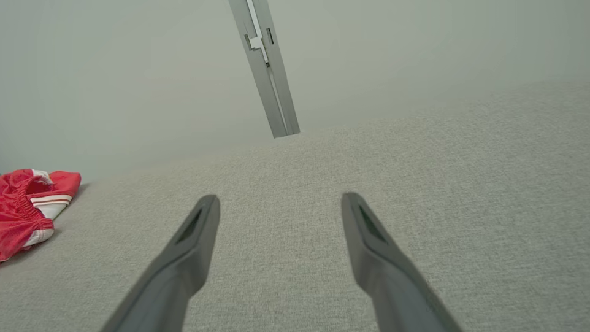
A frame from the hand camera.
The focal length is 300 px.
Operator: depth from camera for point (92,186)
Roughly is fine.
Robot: 21 in from the camera.
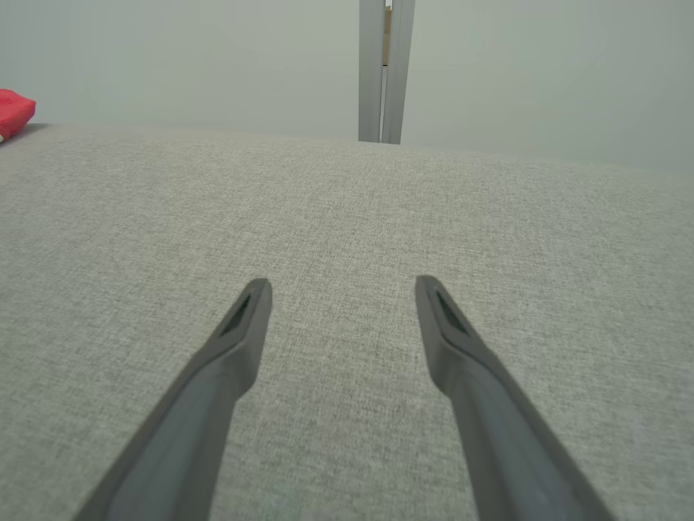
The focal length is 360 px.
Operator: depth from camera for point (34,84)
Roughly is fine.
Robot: 28 in from the camera.
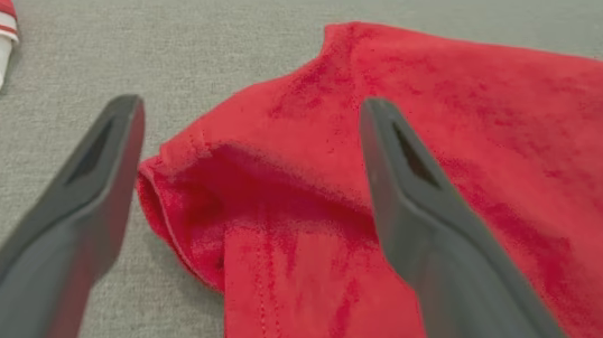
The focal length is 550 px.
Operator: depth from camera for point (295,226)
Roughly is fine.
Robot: 8 in from the camera.
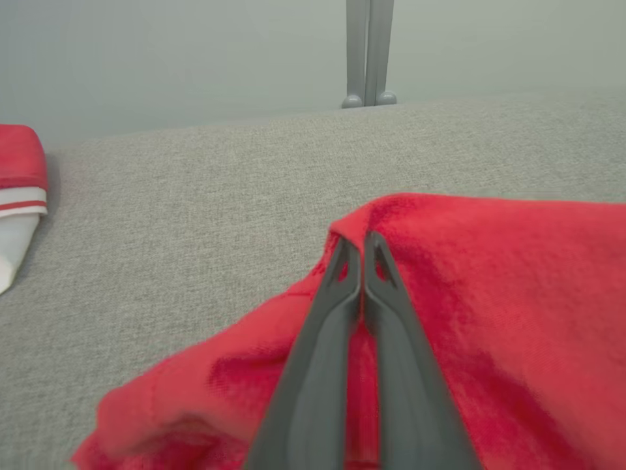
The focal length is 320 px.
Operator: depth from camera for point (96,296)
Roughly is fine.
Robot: 7 in from the camera.
